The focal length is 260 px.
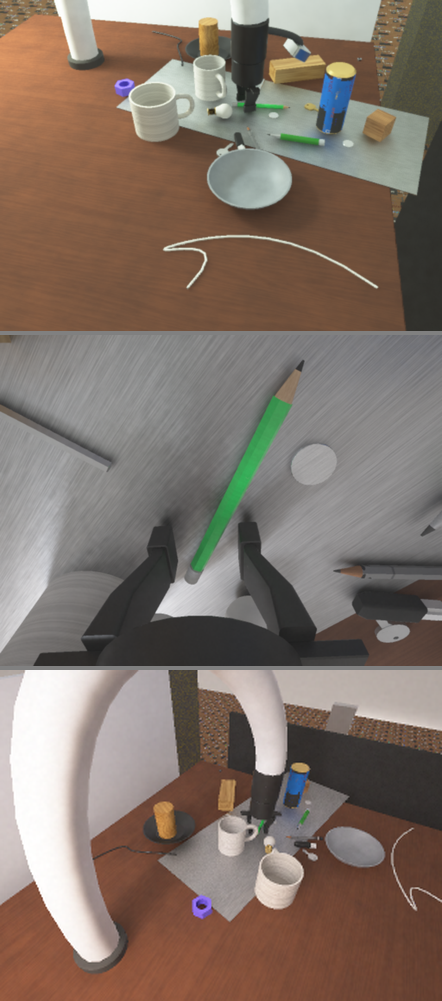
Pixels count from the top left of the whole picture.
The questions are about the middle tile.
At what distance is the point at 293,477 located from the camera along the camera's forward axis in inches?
4.85

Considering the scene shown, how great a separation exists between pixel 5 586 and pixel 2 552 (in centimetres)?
3.2

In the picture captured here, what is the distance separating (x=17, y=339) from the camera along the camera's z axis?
0.307 ft

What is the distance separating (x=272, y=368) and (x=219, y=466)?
0.149 ft

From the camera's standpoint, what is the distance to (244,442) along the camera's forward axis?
11.4cm

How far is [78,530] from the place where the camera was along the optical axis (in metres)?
0.141

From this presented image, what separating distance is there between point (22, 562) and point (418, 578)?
0.769 ft

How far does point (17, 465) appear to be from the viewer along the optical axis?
120mm

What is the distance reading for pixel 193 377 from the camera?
10.0cm

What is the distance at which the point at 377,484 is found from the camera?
0.125m

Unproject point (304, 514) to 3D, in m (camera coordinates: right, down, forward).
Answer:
(0.044, 0.007, 0.135)

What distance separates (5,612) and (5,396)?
156 millimetres

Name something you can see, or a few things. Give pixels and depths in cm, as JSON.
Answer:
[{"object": "pencil", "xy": [245, 473], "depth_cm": 11.3}, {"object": "coin", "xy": [312, 463], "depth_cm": 11.7}, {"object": "plug", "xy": [396, 607], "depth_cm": 15.7}, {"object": "mug", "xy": [62, 617], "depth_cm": 13.2}, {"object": "key", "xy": [390, 631], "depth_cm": 18.8}]

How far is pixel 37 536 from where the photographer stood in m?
0.143

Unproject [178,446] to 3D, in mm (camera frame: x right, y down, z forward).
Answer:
(-19, -24, 115)
